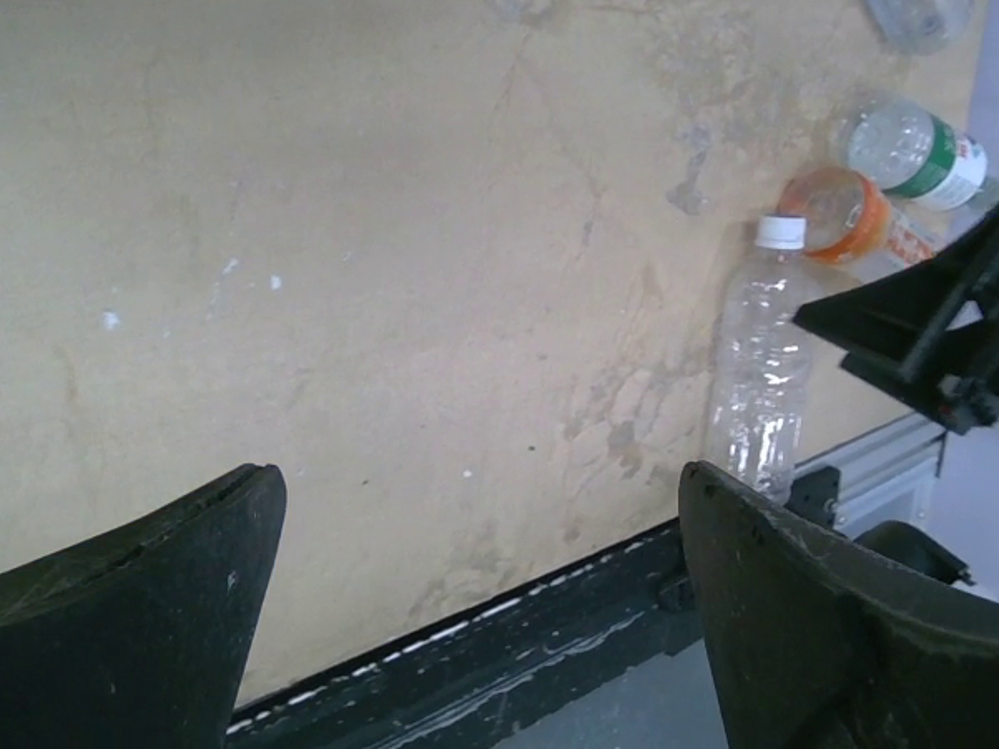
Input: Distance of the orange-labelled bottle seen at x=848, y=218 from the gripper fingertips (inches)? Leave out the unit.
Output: 16.7
